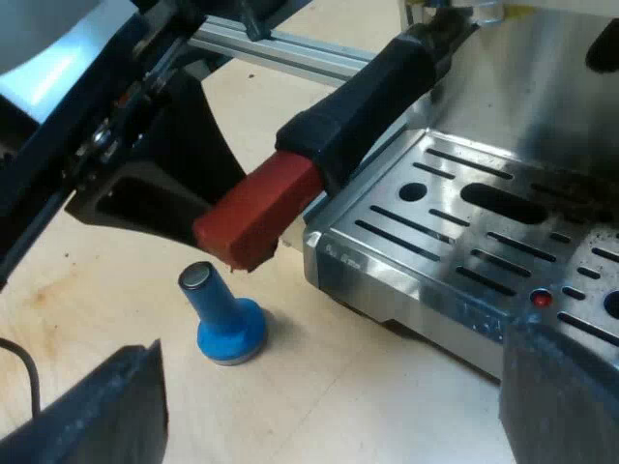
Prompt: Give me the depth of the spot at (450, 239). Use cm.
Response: About 35.8 centimetres.

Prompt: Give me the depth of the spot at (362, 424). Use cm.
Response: About 35.2 centimetres.

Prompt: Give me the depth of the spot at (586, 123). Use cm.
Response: About 34.1 centimetres.

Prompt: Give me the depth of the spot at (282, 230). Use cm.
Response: About 22.4 centimetres.

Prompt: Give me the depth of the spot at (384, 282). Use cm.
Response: About 35.6 centimetres.

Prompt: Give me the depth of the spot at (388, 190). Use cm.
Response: About 40.2 centimetres.

